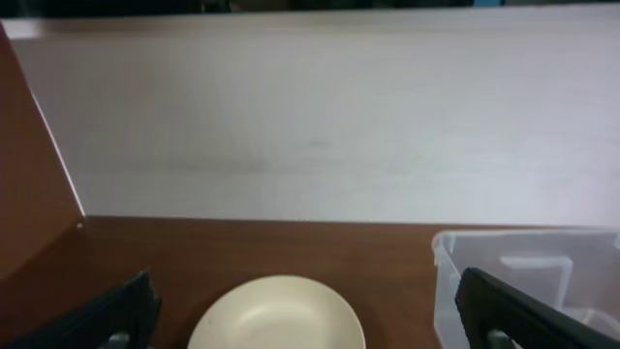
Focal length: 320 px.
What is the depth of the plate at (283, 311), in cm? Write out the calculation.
True span ≈ 18.8 cm
Edges: (206, 312), (354, 312)
Span in pixels = 354 − 206 = 148 px
Depth = focal length × true span / span in pixels = 320 × 18.8 / 148 = 40.6 cm
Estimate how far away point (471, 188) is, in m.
0.599
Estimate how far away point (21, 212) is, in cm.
55.1
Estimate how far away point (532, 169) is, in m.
0.572
